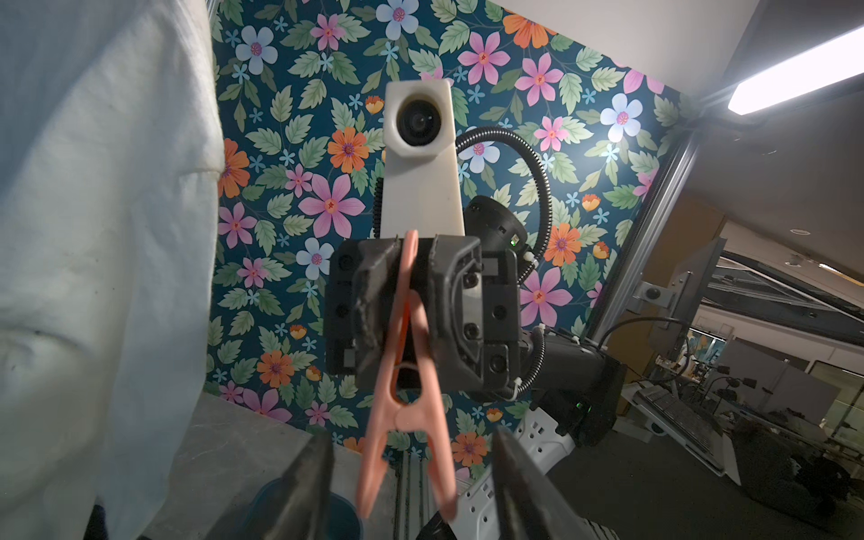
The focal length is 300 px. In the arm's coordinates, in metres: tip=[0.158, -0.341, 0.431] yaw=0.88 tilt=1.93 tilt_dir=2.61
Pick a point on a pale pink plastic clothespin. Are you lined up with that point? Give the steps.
Pale pink plastic clothespin: pixel (427, 406)
Spot straight below the gripper: (417, 443)
Offset right in the picture ≈ 0.000 m
Offset up in the picture ≈ 0.004 m
Picture right, in the arm's axes = (cos(yaw), sin(yaw)) = (cos(0.88), sin(0.88)) = (0.637, 0.771)
Picture up, in the arm's axes = (-sin(yaw), cos(yaw)) = (-0.771, 0.637)
Move = offset right × picture right + offset up × picture up = 0.000 × (0.637, 0.771) + 0.004 × (-0.771, 0.637) = (-0.003, 0.003) m
Goal = tip + move = (0.158, -0.341) + (-0.003, 0.003) = (0.155, -0.338) m
Length of the move = √((-0.003)² + 0.003²) = 0.004 m
Lined up (within 0.02 m)? 0.004 < 0.02, so yes
